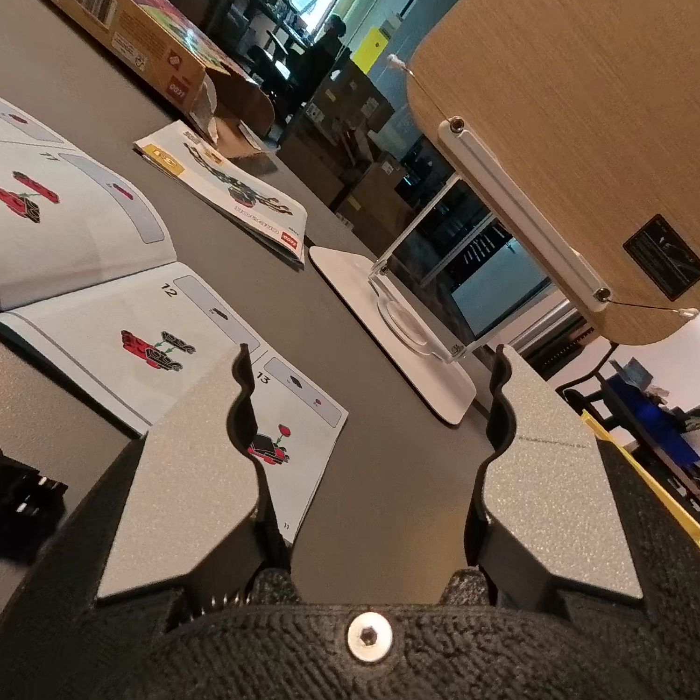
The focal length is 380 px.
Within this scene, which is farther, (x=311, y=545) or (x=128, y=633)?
(x=311, y=545)

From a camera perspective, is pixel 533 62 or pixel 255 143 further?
pixel 255 143

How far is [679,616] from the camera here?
0.05 meters

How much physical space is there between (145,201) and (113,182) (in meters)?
0.01

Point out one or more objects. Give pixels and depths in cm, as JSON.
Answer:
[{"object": "cardboard lego box", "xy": [119, 20], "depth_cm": 34.2}, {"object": "open instruction booklet", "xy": [119, 316], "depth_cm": 17.1}, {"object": "wooden panel", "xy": [629, 112], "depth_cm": 31.9}, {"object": "grey table", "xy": [386, 486], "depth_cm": 22.0}]

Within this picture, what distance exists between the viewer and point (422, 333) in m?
0.43

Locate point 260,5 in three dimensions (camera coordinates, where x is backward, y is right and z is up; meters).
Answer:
(-4.304, -0.888, 3.559)

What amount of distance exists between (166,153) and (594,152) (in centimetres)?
35.0

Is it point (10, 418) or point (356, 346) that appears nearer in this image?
point (10, 418)

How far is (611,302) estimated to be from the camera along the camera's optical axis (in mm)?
328

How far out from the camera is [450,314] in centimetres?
417.7

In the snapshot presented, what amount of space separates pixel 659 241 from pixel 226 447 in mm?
403

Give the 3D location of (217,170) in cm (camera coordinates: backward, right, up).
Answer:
(-34.8, -11.1, 15.3)

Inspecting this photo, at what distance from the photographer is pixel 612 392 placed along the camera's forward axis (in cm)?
211.2

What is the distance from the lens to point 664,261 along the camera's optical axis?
12.72 inches

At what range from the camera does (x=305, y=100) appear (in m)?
3.71

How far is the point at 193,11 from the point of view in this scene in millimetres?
3586

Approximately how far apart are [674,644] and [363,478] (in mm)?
170
